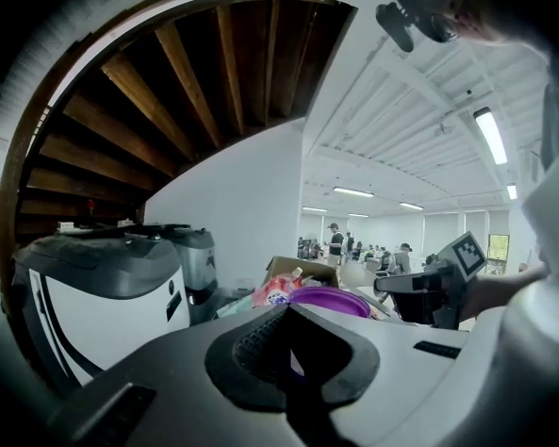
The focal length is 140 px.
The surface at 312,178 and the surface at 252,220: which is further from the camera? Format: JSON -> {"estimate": "surface at 312,178"}
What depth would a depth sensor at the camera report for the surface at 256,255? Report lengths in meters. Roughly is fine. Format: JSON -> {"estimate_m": 1.5}
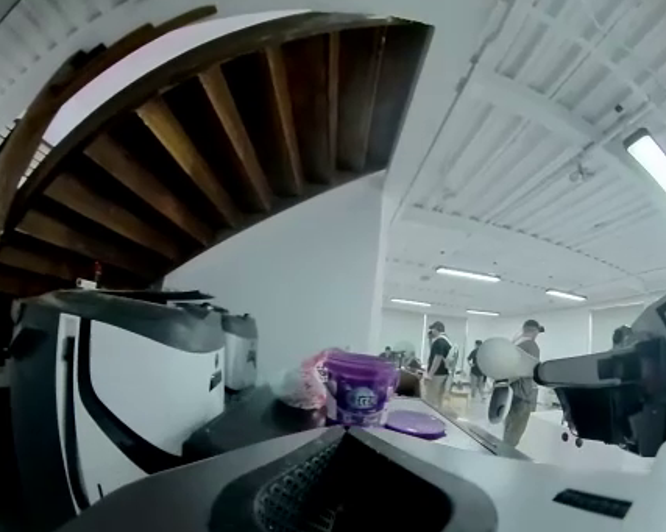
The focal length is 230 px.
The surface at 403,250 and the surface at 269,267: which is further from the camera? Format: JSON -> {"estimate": "surface at 403,250"}
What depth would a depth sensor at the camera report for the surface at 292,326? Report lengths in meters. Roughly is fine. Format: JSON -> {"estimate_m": 1.7}
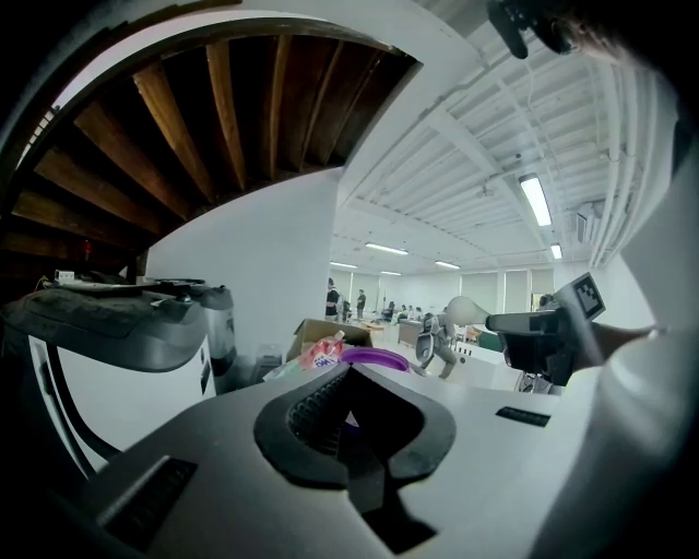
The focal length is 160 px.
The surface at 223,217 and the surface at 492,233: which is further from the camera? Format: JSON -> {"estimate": "surface at 492,233"}
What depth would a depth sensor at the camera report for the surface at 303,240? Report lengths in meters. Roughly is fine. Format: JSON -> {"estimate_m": 1.5}
